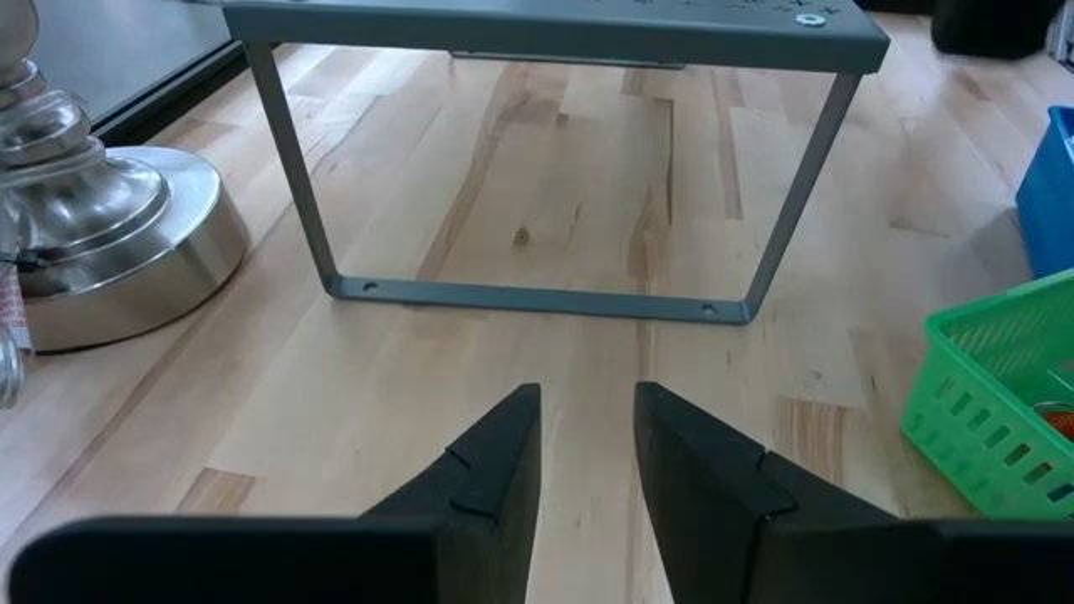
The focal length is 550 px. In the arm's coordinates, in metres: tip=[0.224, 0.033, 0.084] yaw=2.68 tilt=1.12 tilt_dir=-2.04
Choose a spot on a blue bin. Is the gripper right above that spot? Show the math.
Blue bin: at (1046, 192)
Spot straight below the gripper: (567, 577)
Error right in the picture ≈ 0.273 m
Error up in the picture ≈ 0.194 m
Picture right, in the arm's axes = (cos(yaw), sin(yaw)) = (cos(2.68), sin(2.68)) = (-0.895, 0.445)
Picture up, in the arm's axes = (-sin(yaw), cos(yaw)) = (-0.445, -0.895)
Move = error right · picture right + error up · picture up = 0.273 · (-0.895, 0.445) + 0.194 · (-0.445, -0.895) = (-0.331, -0.052) m
Goal = tip + move = (0.224, 0.033) + (-0.331, -0.052) = (-0.107, -0.019) m
Distance to move = √((-0.331)² + (-0.052)²) = 0.335 m
Lined up (within 0.02 m)? 0.335 ≥ 0.02, so no
